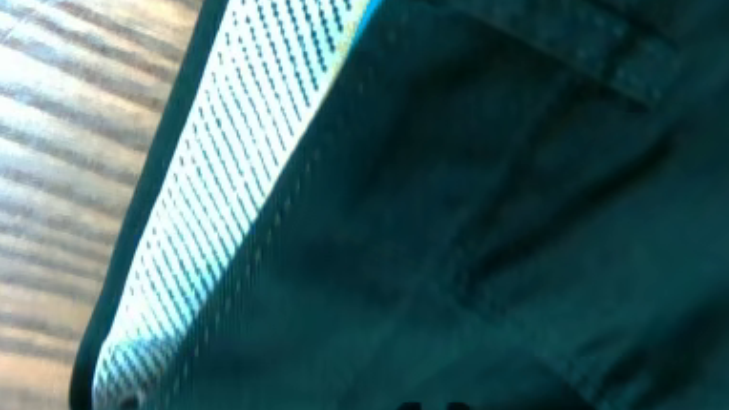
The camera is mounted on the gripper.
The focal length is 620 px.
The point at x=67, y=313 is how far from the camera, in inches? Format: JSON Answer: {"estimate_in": 5.0}
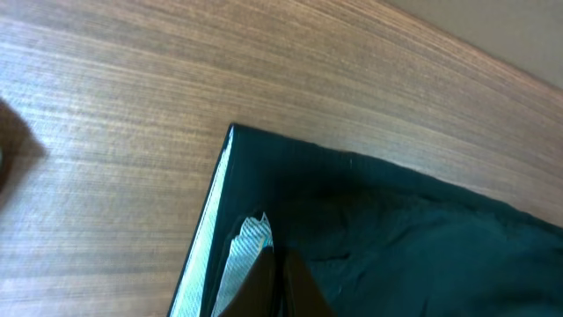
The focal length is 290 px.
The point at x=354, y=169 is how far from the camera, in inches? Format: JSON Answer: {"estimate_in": 9.4}
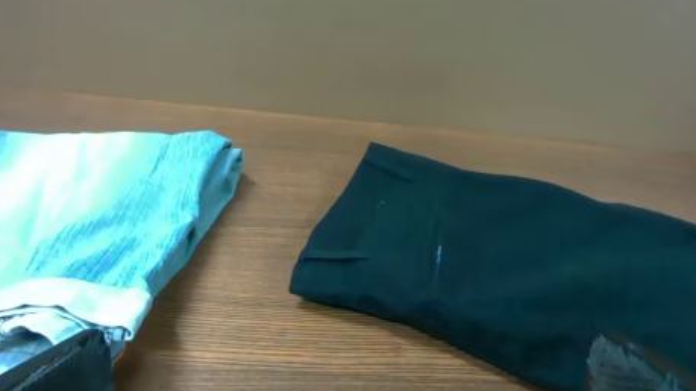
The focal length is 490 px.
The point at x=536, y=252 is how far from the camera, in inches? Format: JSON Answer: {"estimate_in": 16.1}
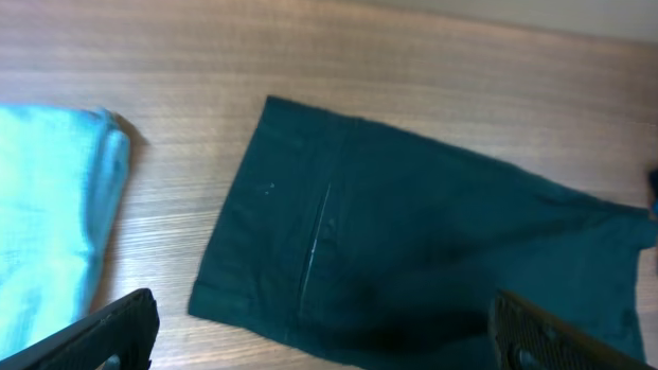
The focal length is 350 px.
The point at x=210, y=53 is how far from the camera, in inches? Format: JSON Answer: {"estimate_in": 13.9}
